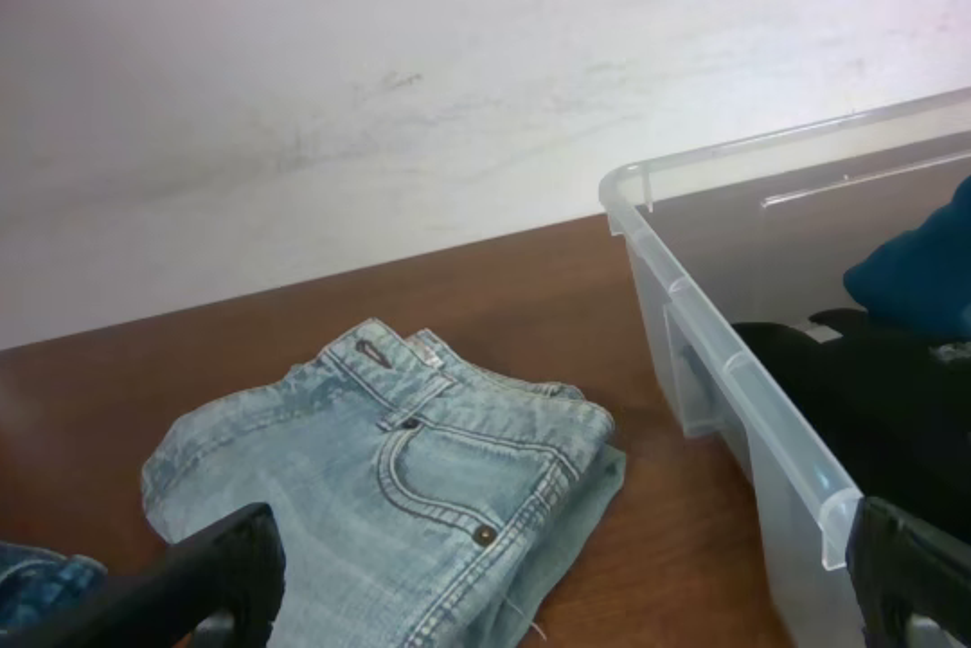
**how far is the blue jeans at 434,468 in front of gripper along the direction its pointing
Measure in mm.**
167 mm

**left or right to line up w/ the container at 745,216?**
right

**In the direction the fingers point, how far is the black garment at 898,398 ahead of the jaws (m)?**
0.137 m

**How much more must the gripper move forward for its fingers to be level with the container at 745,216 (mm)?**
281 mm

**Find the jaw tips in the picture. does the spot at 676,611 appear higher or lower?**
lower

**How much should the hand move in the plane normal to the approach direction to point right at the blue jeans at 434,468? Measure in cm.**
7.0 cm left, then 12.6 cm down

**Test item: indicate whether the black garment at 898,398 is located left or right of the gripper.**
right

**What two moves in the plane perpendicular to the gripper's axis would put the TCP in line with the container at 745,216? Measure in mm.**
107 mm right, then 25 mm down

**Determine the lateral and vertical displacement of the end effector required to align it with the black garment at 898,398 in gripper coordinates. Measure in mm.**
139 mm right, then 64 mm down

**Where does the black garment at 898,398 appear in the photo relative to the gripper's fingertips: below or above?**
above

